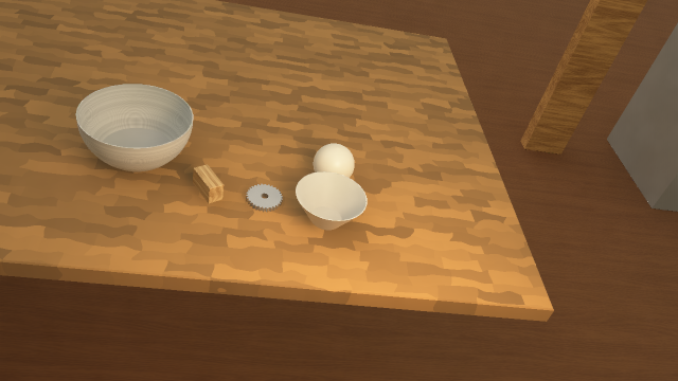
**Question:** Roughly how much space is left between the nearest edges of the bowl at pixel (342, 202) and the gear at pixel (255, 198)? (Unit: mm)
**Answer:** 37 millimeters

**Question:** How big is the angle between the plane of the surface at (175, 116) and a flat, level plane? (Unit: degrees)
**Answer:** 67 deg

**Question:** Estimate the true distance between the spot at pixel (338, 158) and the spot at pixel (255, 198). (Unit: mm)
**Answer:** 142 millimeters

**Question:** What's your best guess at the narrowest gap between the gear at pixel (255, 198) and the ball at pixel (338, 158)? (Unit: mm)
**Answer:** 67 millimeters

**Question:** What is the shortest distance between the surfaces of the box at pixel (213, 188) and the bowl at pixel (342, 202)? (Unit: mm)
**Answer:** 106 millimeters

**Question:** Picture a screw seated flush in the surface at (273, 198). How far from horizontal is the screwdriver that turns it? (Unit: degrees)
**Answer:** 90 deg

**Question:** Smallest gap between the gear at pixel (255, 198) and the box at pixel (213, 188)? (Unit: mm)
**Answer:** 35 millimeters

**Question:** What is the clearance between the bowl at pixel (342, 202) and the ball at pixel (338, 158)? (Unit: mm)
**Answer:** 10 millimeters

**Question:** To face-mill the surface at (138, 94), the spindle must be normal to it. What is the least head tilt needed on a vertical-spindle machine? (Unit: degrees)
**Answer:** 81 deg

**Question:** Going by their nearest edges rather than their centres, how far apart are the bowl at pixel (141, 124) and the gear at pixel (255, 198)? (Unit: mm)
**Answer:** 116 millimeters

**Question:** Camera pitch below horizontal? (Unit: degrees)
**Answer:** 40 deg

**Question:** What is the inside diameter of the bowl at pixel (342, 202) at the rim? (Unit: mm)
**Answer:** 105 millimeters

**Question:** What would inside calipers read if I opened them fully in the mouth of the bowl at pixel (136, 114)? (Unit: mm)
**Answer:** 163 millimeters

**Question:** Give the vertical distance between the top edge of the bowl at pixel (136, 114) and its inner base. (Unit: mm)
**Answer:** 66 millimeters

